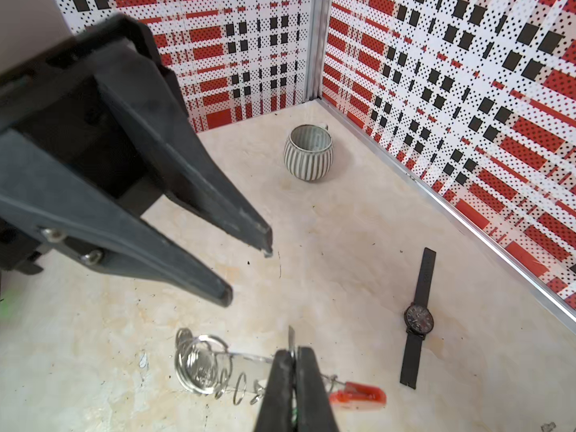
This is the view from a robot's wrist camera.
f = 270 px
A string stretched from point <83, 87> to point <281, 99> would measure 29.6 in.
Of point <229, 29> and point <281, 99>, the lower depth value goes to point <229, 29>.
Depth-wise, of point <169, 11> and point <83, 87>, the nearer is point <83, 87>.
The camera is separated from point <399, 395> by 13.2 in.
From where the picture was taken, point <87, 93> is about 3.9 in away.
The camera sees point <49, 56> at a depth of 4.0 in.
